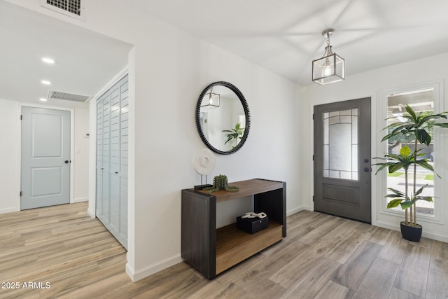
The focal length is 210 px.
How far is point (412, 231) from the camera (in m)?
2.69
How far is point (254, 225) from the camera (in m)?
2.49
